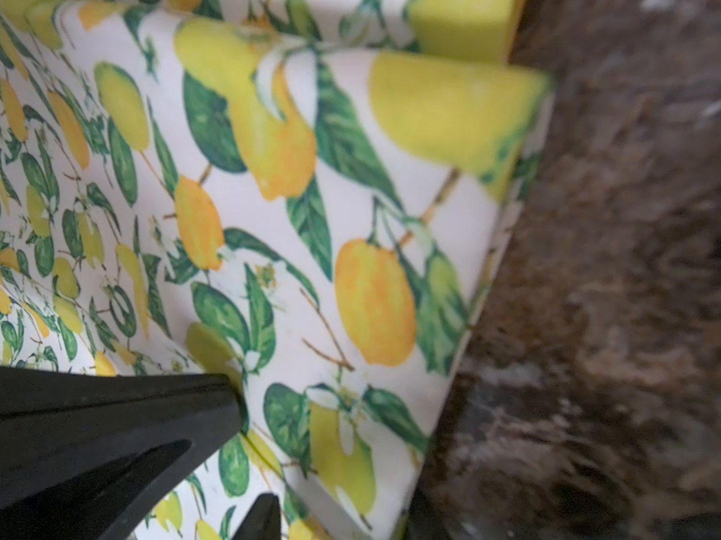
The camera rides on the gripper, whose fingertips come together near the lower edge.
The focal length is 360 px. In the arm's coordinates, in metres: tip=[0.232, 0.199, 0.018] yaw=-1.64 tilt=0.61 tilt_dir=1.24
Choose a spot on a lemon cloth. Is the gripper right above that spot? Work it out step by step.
Lemon cloth: pixel (235, 200)
Where the gripper would land: (341, 511)
Gap right in the picture ~ -0.027 m
Gap up in the picture ~ 0.072 m
Picture right, in the arm's axes = (cos(yaw), sin(yaw)) = (cos(-1.64), sin(-1.64)) = (-0.069, -0.998)
Picture up, in the arm's axes = (-sin(yaw), cos(yaw)) = (0.998, -0.069)
Move = gap right * picture right + gap up * picture up = -0.027 * (-0.069, -0.998) + 0.072 * (0.998, -0.069) = (0.074, 0.022) m
Target = tip + move = (0.232, 0.199) + (0.074, 0.022) = (0.306, 0.221) m
Distance to move = sqrt(0.074**2 + 0.022**2) = 0.077 m
Lined up (within 0.02 m)? 0.077 >= 0.02, so no
